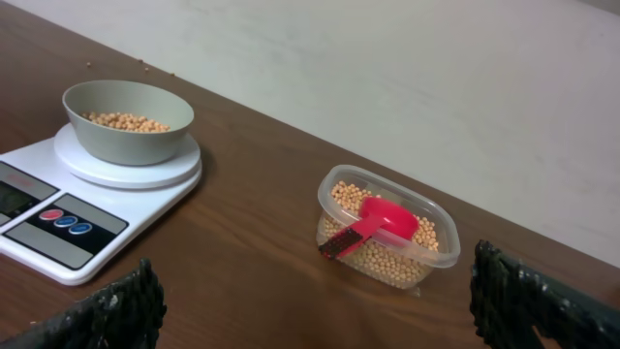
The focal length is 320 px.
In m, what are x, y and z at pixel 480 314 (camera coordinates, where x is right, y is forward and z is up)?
(0.050, 0.090, -0.041)

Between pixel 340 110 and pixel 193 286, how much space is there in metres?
0.426

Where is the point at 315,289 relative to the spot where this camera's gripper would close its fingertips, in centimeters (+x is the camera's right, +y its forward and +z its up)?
(0.9, 21.8, -8.1)

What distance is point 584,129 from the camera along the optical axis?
0.519 m

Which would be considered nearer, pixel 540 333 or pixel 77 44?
pixel 540 333

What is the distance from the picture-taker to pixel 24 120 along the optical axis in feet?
1.232

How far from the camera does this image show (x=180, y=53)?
628mm

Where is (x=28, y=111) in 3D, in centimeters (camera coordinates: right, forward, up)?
(-35.2, 39.4, 7.8)

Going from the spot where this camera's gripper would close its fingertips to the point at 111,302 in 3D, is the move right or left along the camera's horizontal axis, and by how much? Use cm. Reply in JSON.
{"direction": "left", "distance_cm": 4.5}

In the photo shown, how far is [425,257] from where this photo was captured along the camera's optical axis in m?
0.299

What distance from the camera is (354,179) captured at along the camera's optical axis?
1.304 feet

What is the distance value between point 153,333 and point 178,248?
0.223m

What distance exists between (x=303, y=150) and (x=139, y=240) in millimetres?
326

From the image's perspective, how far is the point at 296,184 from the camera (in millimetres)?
460

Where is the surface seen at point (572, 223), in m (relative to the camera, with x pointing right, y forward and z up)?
(0.500, 0.586, -0.096)

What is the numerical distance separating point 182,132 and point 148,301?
0.865ft

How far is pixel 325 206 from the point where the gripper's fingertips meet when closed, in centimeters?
22.6

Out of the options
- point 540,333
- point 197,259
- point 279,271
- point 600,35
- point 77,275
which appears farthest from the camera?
point 600,35

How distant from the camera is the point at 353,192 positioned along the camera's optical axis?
1.275 ft

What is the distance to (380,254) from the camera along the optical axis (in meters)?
0.322

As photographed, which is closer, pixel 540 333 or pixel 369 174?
pixel 540 333

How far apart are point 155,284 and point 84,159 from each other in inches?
10.53

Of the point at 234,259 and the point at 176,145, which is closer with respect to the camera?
the point at 234,259

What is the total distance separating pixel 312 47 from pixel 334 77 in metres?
0.066

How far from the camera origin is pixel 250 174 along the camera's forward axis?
1.440 feet

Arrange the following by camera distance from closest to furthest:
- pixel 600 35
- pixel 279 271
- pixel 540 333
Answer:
pixel 540 333
pixel 279 271
pixel 600 35

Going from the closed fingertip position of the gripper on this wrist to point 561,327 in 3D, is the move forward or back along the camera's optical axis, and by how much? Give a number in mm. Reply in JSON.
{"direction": "back", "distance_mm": 32}
